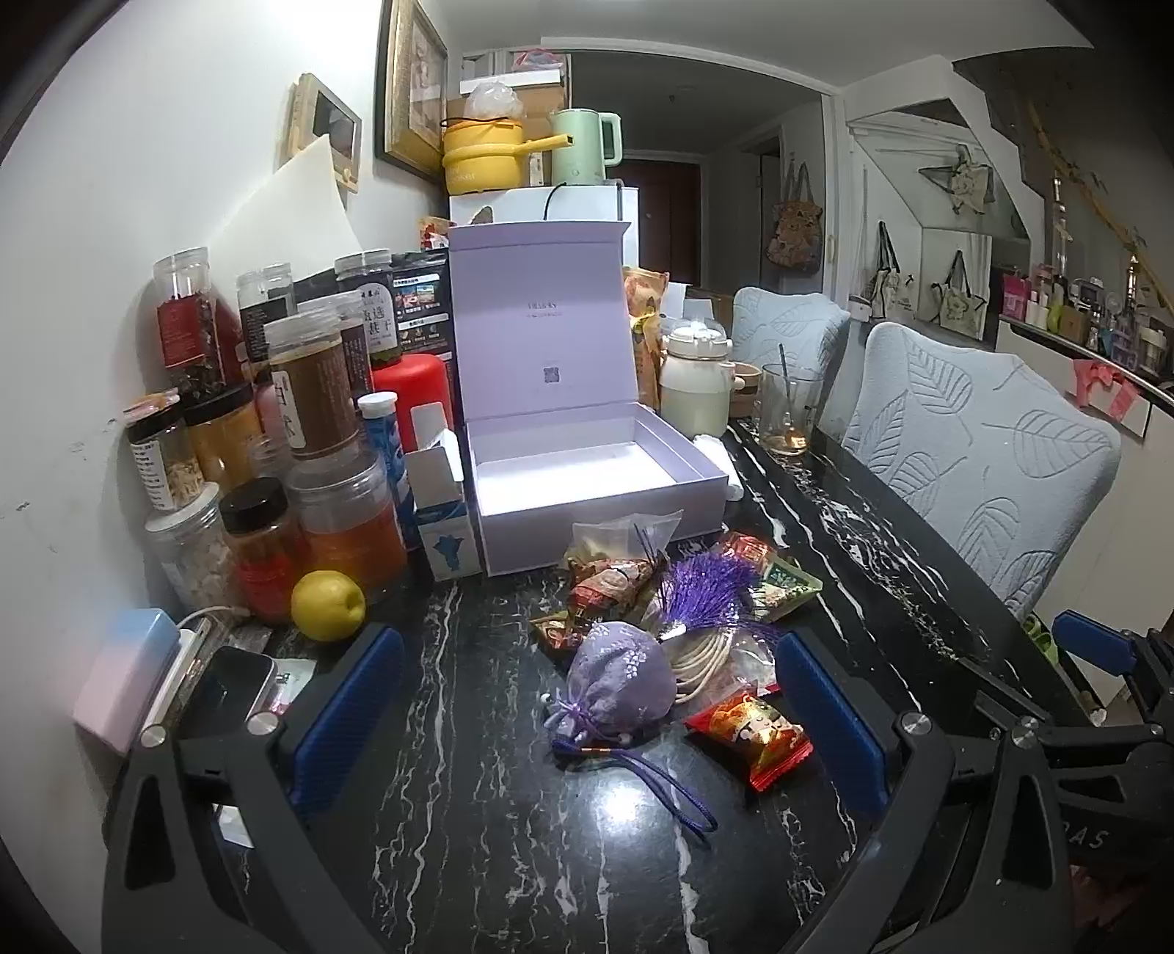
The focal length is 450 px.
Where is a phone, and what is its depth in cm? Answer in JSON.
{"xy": [234, 684], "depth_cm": 22.4}
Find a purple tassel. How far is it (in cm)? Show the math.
Location: (703, 588)
Endpoints: (661, 600), (758, 580)
Size in the image = √((758 − 661)² + (600 − 580)²) = 99 px
Actual size ≈ 6.7 cm
Distance from the camera = focal length × actual size / size in the image = 450 × 6.7 / 99 = 30.5 cm
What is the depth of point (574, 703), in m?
0.23
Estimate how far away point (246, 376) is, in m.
0.33
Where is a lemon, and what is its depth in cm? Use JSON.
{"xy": [328, 607], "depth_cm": 27.2}
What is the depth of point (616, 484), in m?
0.49
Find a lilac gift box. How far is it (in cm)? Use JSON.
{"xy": [564, 445], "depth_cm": 56.8}
